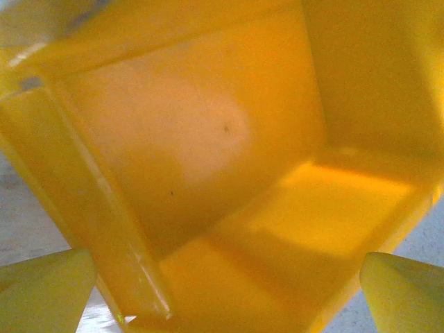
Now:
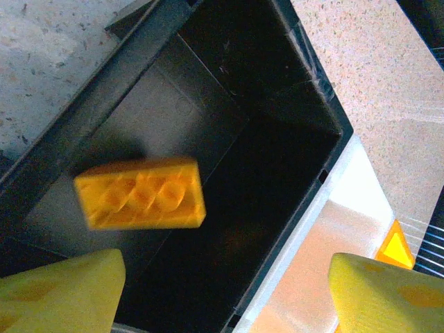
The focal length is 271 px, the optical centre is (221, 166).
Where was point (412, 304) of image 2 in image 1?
on the gripper
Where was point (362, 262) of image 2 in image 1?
on the gripper
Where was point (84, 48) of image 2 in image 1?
out of view
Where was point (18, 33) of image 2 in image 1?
out of view
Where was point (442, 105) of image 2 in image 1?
out of view
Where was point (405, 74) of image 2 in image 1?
out of view
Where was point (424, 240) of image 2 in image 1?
out of view
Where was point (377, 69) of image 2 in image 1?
out of view
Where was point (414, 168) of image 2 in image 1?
out of view
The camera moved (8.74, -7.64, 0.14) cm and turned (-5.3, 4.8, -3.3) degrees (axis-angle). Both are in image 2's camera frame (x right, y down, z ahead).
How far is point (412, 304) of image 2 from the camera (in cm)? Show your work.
In image 1: it moves with the camera, so can't triangulate
Estimated depth: about 6.0 cm
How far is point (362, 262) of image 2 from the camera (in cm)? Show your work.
In image 1: it moves with the camera, so can't triangulate
Estimated depth: about 7.9 cm
